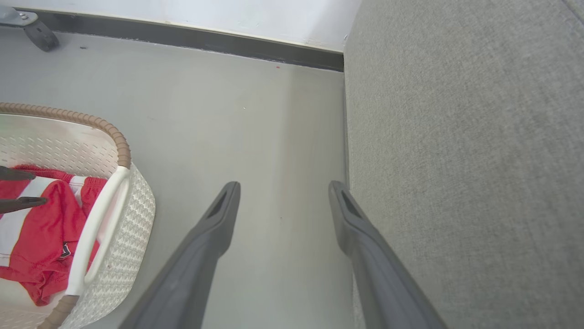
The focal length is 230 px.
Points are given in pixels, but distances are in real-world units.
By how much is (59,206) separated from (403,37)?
47.8 centimetres

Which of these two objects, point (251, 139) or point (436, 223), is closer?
point (436, 223)

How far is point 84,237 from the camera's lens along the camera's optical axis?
0.18 m

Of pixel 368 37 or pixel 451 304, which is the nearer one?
pixel 451 304

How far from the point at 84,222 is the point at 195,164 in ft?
0.59

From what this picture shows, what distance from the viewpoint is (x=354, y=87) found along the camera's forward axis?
32.4cm

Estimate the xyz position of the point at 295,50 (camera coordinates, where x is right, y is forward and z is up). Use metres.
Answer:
(0.012, 0.510, 0.305)

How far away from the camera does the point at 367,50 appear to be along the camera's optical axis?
11.59 inches

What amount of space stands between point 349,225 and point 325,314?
0.31 metres

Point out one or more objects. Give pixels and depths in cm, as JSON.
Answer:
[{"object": "basket", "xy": [123, 228], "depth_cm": 23.5}, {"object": "dark baseboard", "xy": [228, 43], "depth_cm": 51.1}]

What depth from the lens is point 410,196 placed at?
0.16m

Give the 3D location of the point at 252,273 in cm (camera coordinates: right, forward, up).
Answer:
(-5.8, 33.6, -14.1)

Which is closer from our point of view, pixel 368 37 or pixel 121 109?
pixel 368 37

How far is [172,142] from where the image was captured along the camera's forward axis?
16.35 inches

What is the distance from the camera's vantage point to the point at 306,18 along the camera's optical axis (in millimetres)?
449

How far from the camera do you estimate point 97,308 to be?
22.2 cm

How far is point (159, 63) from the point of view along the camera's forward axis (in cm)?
49.7
